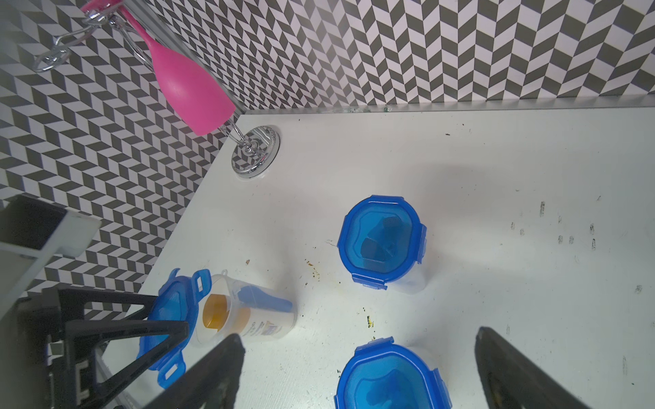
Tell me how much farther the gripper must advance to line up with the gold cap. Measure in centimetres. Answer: 15.7 cm
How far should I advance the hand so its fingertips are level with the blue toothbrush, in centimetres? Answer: 17.3 cm
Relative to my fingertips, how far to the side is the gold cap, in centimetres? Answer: Left 17.8 cm
